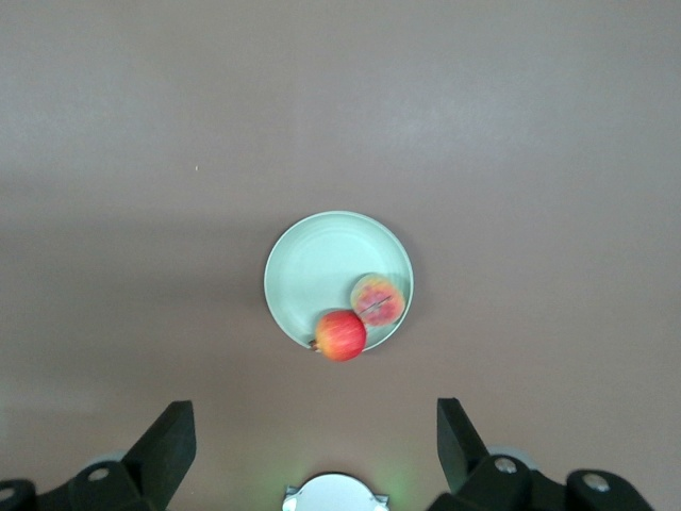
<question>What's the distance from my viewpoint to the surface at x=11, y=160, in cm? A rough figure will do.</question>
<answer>About 64 cm</answer>
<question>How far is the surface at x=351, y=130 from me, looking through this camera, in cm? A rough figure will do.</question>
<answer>About 59 cm</answer>
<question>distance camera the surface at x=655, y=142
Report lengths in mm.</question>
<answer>About 569 mm</answer>
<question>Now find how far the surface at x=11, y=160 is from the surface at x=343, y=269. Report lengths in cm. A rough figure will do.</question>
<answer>About 54 cm</answer>
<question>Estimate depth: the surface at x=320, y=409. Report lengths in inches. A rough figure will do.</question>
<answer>About 27 in</answer>
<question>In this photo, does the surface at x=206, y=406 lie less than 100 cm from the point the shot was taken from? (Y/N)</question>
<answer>Y</answer>
